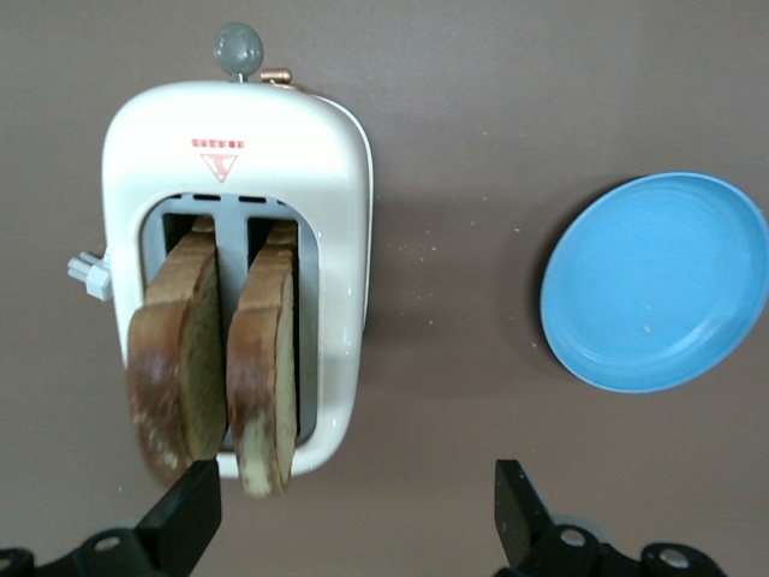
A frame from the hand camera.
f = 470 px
Along the tool axis, the blue plate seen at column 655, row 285 sits beyond the tool tip by 0.25 metres.
To center on the blue plate, the arm must translate right.
The up/down offset of the blue plate from the tool axis, in the gripper's own frame, is 0.05 metres up.
